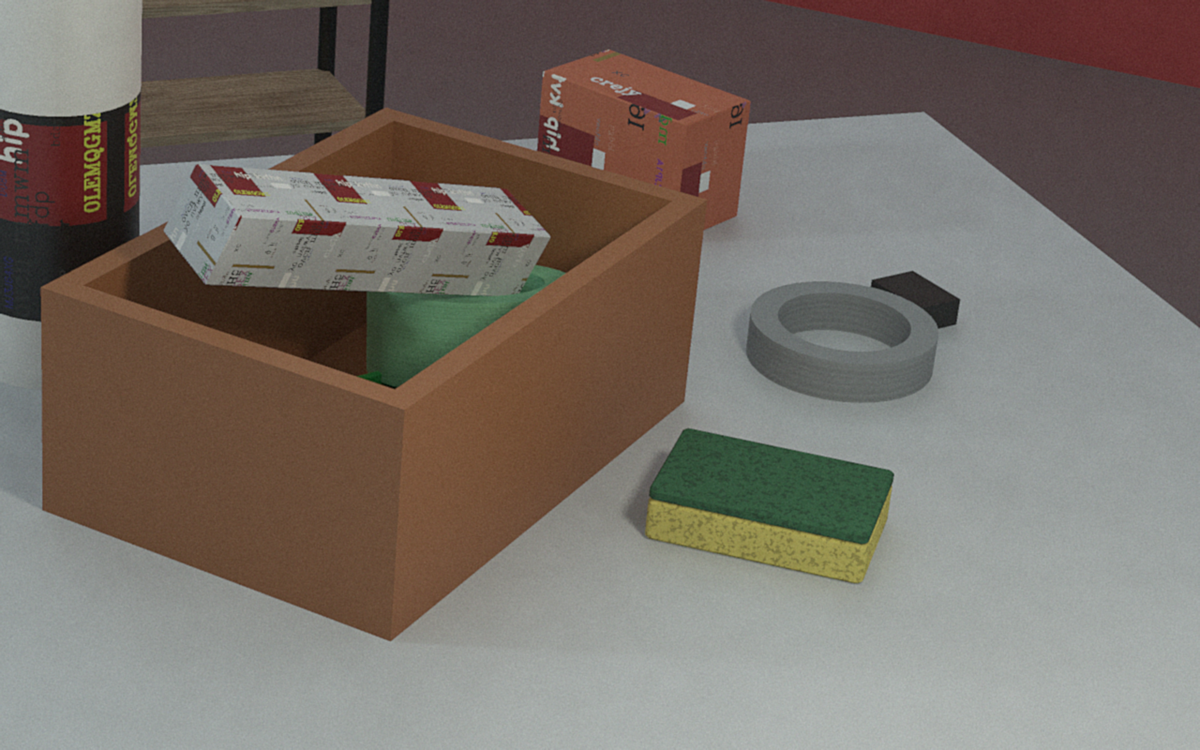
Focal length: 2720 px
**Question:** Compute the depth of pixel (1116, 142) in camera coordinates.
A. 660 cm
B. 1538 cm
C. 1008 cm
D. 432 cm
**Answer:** D.

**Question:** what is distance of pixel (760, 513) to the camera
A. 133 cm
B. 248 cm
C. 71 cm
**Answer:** A.

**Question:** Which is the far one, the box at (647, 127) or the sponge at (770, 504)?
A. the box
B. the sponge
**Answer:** A.

